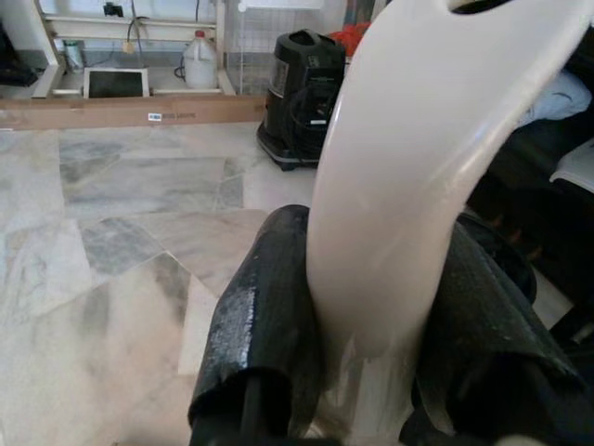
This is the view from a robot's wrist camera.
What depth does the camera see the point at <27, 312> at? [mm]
807 mm.

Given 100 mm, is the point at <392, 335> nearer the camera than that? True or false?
True.

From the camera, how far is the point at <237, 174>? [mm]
1256 mm.

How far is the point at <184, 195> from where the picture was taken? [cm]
114.3 cm.

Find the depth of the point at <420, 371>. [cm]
6.3 cm.

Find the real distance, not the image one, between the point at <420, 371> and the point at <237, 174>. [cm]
122.6 cm.

